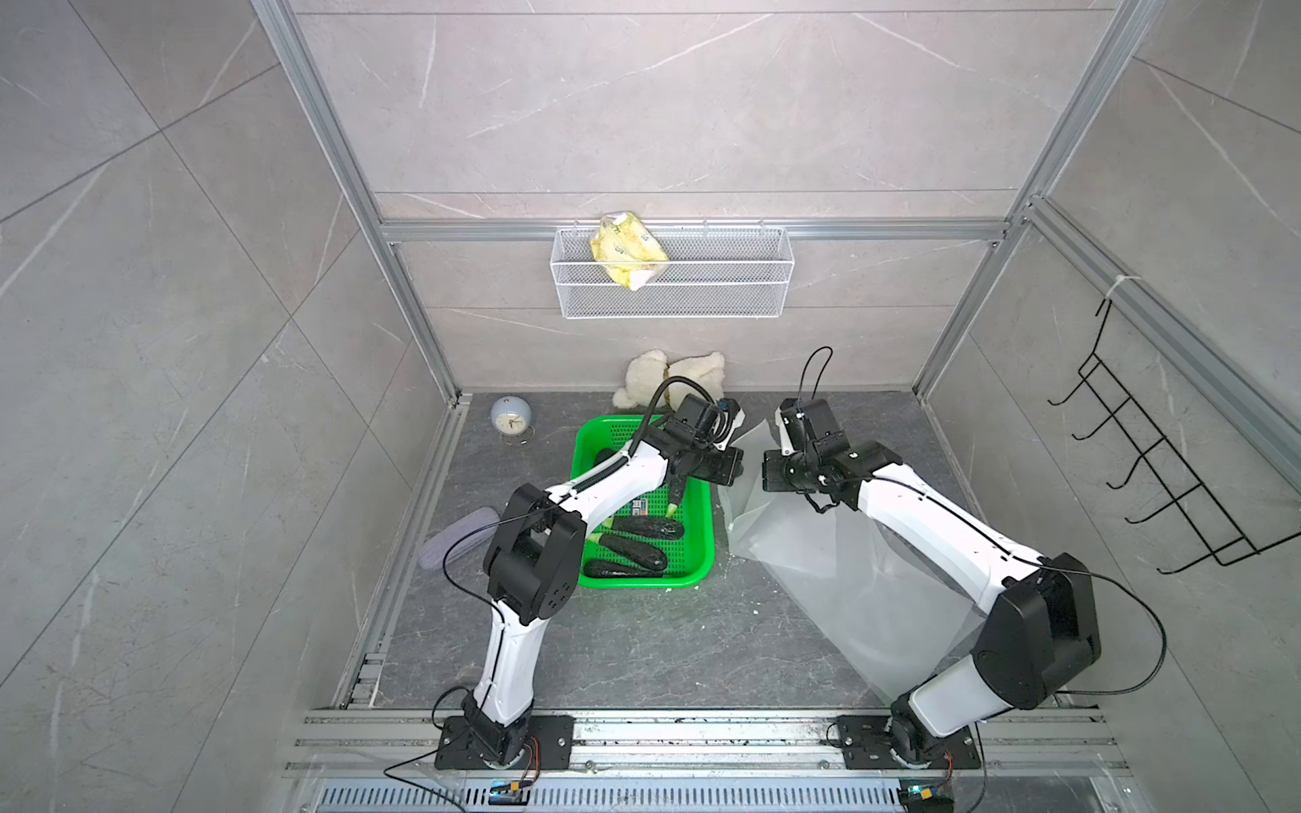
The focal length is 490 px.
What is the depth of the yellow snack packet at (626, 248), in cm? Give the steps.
Endpoints: (601, 223), (650, 272)
Real size ≈ 12.2 cm
Apparent size = √((650 - 601)² + (272 - 223)²) = 69 px
Distance from the camera = focal length · real size / apparent size = 490 · 12.2 / 69 = 86.6 cm
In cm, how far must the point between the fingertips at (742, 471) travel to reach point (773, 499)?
9.8
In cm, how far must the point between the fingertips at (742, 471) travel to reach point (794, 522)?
16.3
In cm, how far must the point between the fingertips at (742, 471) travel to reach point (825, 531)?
21.6
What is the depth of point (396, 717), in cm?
78.8
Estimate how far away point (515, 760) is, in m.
0.728
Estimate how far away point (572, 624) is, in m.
0.871
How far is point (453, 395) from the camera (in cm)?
124.8
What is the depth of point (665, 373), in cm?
114.4
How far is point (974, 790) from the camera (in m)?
0.712
